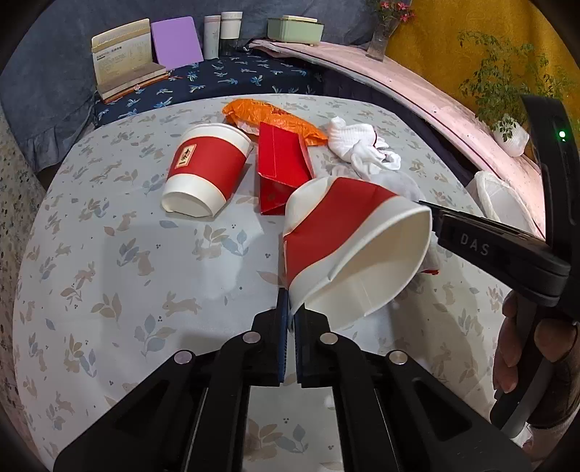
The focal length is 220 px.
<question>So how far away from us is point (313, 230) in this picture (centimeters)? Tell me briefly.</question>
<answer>Relative to the camera, point (313, 230) sits at a depth of 12.3cm.</answer>
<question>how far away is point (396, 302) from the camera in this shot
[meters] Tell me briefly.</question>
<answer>Seen from the camera, point (396, 302) lies at a depth of 0.167m.</answer>
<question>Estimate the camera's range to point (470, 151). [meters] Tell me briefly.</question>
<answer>The distance between the lens and point (470, 151) is 0.372m.</answer>
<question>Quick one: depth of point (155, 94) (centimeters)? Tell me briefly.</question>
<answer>Measured from the camera, point (155, 94) is 39.1cm away.</answer>
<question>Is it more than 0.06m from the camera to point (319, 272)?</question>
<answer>Yes</answer>
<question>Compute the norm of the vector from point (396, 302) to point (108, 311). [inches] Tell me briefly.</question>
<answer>Point (396, 302) and point (108, 311) sit about 9.3in from each other.</answer>
